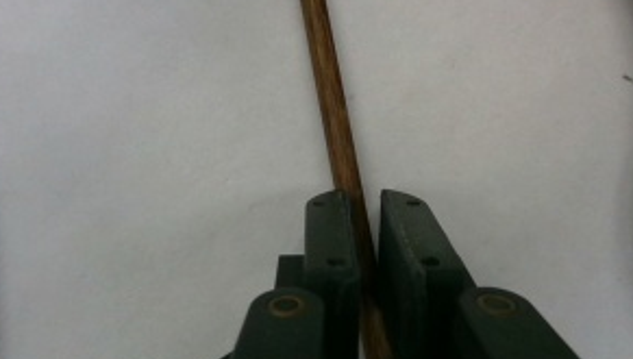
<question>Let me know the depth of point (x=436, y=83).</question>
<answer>11.3 centimeters</answer>
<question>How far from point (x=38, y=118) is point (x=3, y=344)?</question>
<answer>5.4 centimeters</answer>
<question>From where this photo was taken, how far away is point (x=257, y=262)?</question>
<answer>11.1 centimeters</answer>
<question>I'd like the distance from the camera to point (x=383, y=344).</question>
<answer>9.5 centimeters</answer>
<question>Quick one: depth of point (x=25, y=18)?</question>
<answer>11.4 centimeters</answer>
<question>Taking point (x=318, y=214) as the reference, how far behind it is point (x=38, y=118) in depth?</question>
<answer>2.3 centimeters</answer>
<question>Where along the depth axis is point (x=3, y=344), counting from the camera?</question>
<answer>11.0 centimeters</answer>
